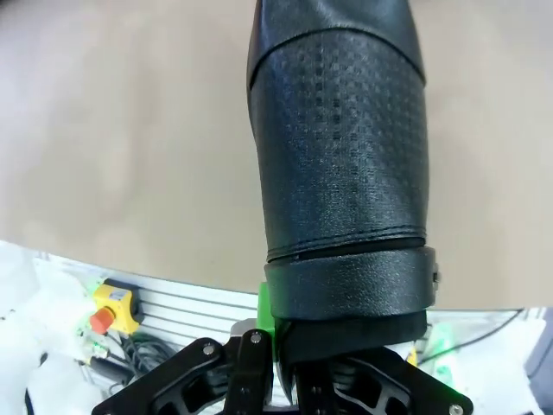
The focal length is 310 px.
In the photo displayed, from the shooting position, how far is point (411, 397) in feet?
0.233

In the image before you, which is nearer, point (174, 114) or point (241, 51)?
point (241, 51)

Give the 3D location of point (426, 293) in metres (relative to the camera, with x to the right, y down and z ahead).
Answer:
(0.047, 0.025, 0.088)

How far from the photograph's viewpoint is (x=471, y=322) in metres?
0.414

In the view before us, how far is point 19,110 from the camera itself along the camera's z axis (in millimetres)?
302

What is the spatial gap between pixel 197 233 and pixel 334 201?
23.7 cm

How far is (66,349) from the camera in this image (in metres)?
0.468

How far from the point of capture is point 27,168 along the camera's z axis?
32.7cm

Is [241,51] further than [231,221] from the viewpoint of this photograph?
No

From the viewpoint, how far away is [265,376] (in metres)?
0.085

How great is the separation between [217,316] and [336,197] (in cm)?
47.0

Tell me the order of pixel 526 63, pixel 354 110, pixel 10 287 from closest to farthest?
pixel 354 110, pixel 526 63, pixel 10 287

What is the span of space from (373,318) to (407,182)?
41 mm

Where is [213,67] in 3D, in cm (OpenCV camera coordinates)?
(-5.4, -12.7, 24.8)

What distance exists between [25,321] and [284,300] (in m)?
0.584

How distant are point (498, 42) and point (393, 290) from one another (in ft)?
0.839

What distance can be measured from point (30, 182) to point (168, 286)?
28.3cm

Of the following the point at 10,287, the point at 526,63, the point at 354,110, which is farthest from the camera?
the point at 10,287

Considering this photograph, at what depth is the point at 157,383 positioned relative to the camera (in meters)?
0.080

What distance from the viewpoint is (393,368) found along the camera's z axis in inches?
3.25

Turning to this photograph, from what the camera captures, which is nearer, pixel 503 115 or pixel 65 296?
pixel 503 115

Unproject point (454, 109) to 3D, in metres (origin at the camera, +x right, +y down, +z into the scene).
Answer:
(0.147, -0.087, 0.221)

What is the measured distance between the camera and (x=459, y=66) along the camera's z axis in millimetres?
208
